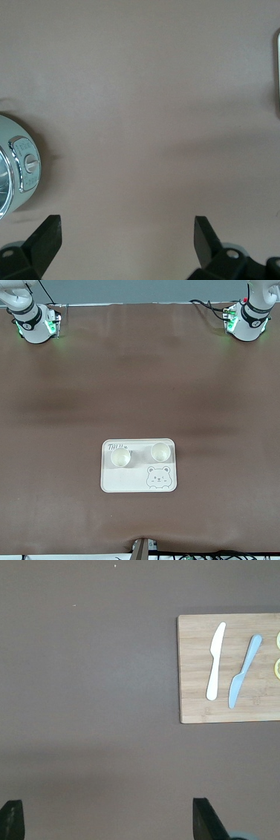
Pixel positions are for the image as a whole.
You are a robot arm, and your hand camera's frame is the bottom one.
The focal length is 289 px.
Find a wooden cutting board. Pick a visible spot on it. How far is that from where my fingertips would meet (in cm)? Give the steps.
Where the fingertips would meet: at (108, 804), depth ≈ 16.4 cm
Wooden cutting board: at (252, 667), depth ≈ 63.2 cm
Forward = object depth - fingertip depth = 63.2 - 16.4 = 46.8 cm
Right of the fingertips ≈ 28.8 cm
Down from the fingertips ≈ -13.0 cm
Straight-line distance = √(forward² + right² + down²) = √(46.8² + 28.8² + (-13.0)²) = 56.5 cm
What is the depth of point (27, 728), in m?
0.630
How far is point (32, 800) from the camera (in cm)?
62.8
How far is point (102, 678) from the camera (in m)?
0.635
